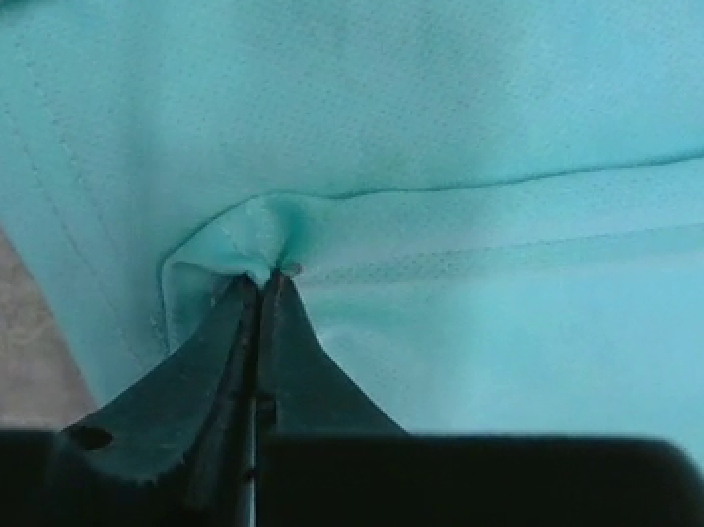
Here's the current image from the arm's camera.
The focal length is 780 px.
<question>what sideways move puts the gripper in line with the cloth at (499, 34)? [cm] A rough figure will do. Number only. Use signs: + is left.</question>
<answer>-4</answer>
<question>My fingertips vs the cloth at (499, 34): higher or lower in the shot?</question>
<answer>lower</answer>
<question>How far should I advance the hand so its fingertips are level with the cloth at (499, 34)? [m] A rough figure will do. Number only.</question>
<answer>0.03</answer>
